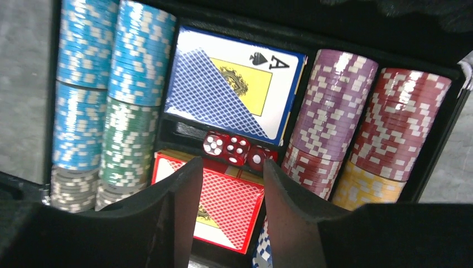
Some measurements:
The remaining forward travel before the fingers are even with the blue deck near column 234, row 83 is 6 centimeters.
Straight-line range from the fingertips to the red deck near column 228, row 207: 6 centimeters.
